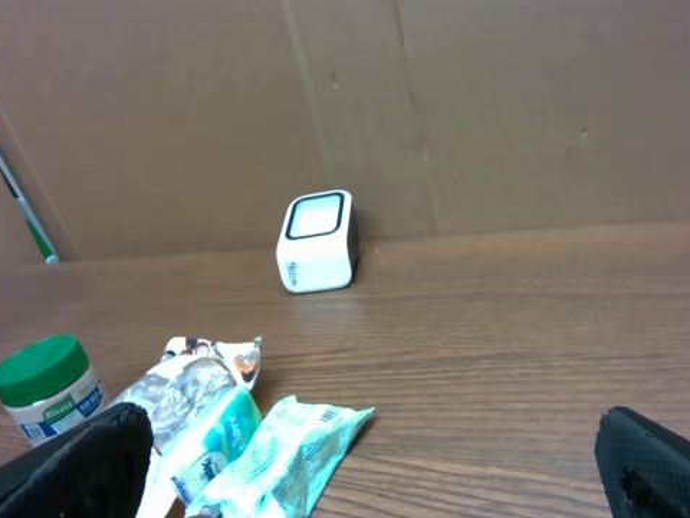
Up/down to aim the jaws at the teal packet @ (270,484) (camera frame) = down
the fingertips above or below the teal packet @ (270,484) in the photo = above
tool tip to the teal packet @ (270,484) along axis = 12.4 cm
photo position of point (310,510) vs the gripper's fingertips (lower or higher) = lower
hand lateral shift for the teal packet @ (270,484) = left: 6.4 cm
